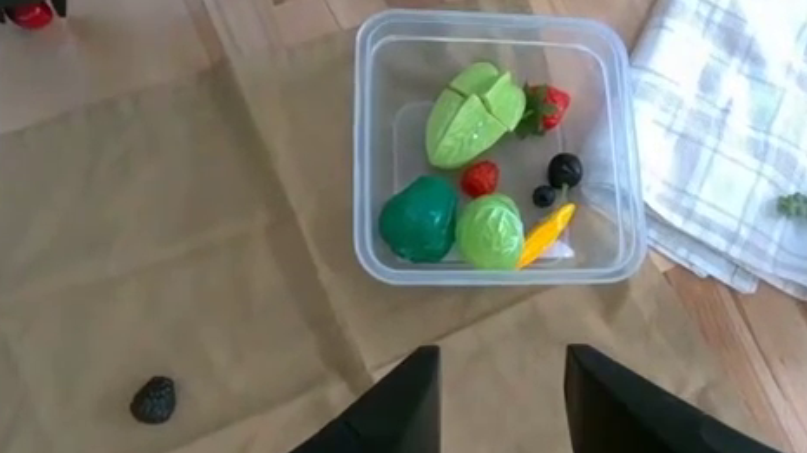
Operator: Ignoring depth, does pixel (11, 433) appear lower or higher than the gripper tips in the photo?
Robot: Pixel (11, 433) is lower in the photo.
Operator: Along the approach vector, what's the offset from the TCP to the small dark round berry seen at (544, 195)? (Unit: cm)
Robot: About 28.7 cm along the axis.
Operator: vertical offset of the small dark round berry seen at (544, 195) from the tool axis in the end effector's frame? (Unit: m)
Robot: It's 0.031 m down in the gripper's frame.
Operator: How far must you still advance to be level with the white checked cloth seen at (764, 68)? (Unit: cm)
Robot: Estimated 36.5 cm.
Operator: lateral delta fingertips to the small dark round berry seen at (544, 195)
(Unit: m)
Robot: 0.049 m right.
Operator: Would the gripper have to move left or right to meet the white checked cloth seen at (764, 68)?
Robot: Going by the photo, right.
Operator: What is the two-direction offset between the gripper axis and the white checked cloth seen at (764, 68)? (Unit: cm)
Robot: It's 22.7 cm right and 5.2 cm up in the gripper's frame.
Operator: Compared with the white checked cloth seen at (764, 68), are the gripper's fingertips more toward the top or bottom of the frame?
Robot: The gripper's fingertips are nearer the bottom of the frame than the white checked cloth seen at (764, 68).
